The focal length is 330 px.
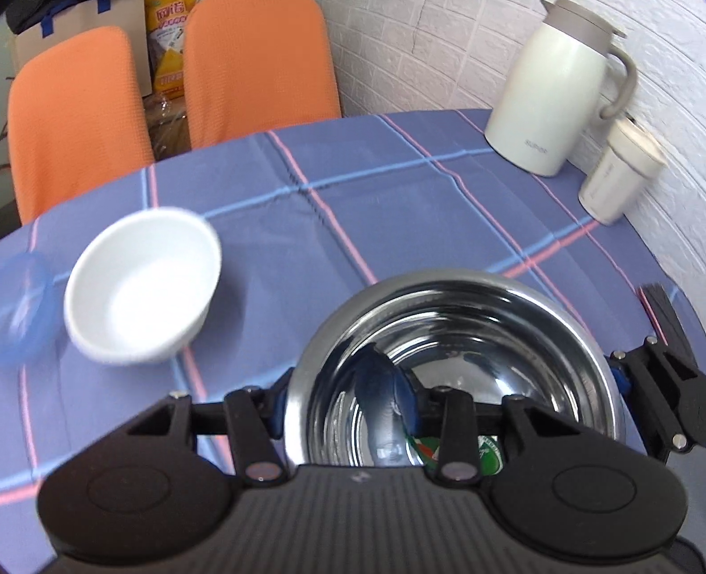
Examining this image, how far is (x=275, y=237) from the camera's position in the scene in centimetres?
26.4

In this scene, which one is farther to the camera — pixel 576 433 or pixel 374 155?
pixel 374 155

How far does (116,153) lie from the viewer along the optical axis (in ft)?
1.752

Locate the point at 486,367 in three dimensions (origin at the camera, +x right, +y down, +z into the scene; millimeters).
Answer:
(67, 41, 155)

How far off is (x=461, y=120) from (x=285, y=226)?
0.356 metres

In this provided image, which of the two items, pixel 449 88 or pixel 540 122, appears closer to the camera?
pixel 540 122

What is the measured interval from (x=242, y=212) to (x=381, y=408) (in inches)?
8.33

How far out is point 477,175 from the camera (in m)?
0.362

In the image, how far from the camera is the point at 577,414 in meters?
0.118

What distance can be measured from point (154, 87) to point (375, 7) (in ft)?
2.230

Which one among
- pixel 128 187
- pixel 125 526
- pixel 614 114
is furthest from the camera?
pixel 614 114

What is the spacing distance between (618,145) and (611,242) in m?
0.131

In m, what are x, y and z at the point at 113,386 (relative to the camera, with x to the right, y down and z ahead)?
(-0.163, 0.066, 0.174)

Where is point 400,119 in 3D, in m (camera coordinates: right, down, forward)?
(0.064, -0.232, 0.415)

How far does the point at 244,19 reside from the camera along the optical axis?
53.5 centimetres

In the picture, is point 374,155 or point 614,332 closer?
point 614,332

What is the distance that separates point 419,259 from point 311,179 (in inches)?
5.19

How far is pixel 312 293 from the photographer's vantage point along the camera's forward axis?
0.238 metres

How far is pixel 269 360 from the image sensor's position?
205mm

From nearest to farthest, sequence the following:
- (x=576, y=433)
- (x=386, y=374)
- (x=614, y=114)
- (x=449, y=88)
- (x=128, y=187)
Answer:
1. (x=576, y=433)
2. (x=386, y=374)
3. (x=128, y=187)
4. (x=614, y=114)
5. (x=449, y=88)

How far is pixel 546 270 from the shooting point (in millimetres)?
288

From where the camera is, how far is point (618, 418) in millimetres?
96

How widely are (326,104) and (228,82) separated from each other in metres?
0.260
